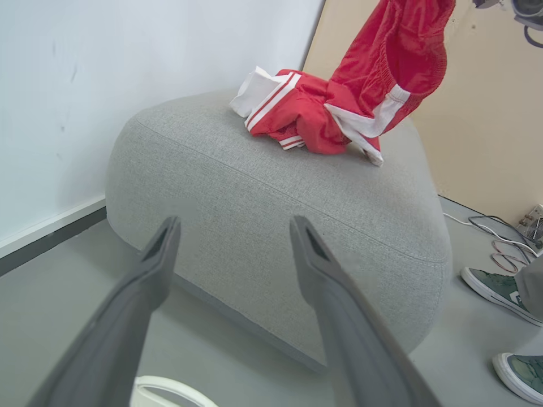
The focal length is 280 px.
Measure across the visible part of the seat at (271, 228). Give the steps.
Physical span ≈ 52.0 cm
Endpoints: (105, 199), (452, 260)
Apparent span = √((452 - 105)² + (260 - 199)²) = 352 px
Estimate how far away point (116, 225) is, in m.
0.472
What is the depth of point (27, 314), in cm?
44.4
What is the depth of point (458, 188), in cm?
130.6
